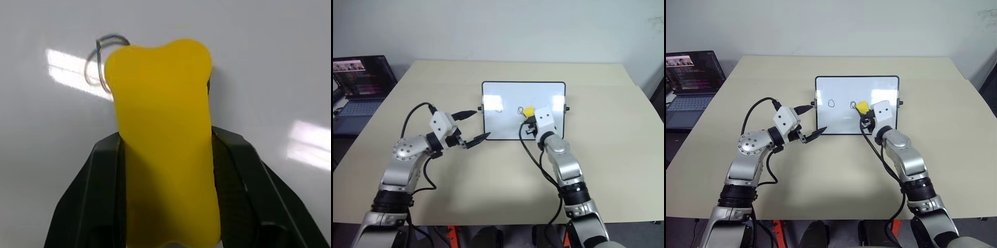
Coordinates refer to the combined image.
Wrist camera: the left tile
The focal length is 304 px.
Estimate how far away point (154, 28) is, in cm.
12.7
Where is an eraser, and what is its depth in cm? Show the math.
Location: (163, 146)
Edges: (156, 47), (167, 244)
Span in the image = √((167 - 156)² + (244 - 47)²) = 197 px
Actual span ≈ 6.1 cm
Depth = focal length × actual span / span in the image = 304 × 6.1 / 197 = 9.4 cm
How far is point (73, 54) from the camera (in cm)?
13.8
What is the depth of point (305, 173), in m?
0.104
